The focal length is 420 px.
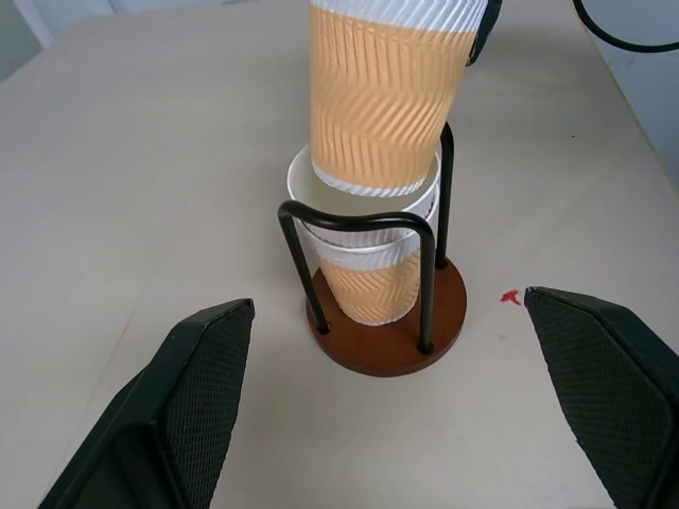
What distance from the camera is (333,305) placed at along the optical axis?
0.880 ft

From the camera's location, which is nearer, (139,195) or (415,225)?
(415,225)

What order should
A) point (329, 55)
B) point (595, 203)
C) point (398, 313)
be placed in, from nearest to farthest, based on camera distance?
point (329, 55), point (398, 313), point (595, 203)

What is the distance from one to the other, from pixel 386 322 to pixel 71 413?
206mm

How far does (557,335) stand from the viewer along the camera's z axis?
9.0cm

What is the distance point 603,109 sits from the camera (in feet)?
1.17

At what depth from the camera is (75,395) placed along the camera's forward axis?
267 millimetres

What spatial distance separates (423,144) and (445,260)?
0.12m

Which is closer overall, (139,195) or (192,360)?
(192,360)

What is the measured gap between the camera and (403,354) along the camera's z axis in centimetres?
24.3

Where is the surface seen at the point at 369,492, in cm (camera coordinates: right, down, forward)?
(1.5, 12.1, 21.2)

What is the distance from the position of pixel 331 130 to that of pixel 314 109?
0.01m

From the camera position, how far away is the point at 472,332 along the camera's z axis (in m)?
0.26

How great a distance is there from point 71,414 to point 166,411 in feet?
0.84

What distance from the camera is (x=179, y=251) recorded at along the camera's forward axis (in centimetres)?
32.3

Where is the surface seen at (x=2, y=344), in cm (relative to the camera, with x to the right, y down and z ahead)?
(-24.4, 6.4, 29.9)

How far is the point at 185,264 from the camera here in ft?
1.03
